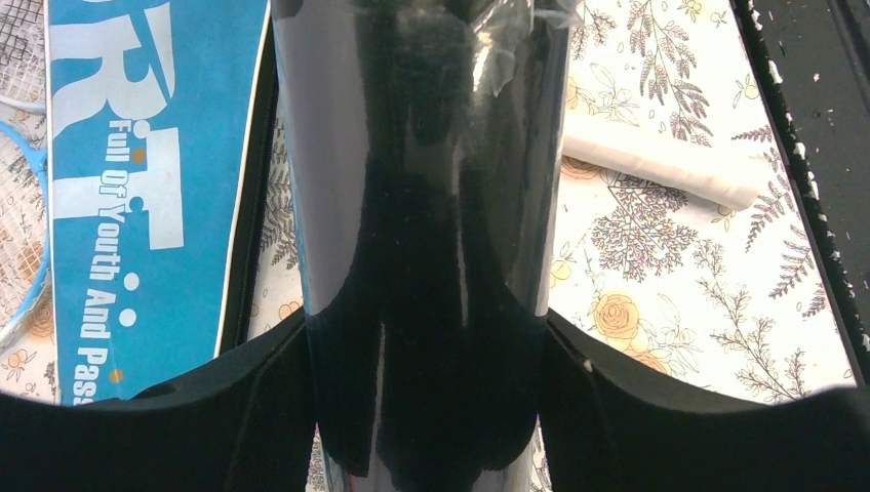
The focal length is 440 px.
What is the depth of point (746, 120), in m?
0.26
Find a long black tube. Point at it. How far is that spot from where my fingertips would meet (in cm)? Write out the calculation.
Where the fingertips would meet: pixel (430, 306), depth ≈ 14.9 cm
Long black tube: pixel (424, 140), depth ≈ 7.8 cm
Forward = object depth - fingertip depth = 7.8 - 14.9 = -7.1 cm
Right of the fingertips ≈ 0.0 cm
Down from the fingertips ≈ -3.8 cm
Distance = √(forward² + right² + down²) = √((-7.1)² + 0.0² + (-3.8)²) = 8.1 cm
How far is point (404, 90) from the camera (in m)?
0.07
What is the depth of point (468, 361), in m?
0.09
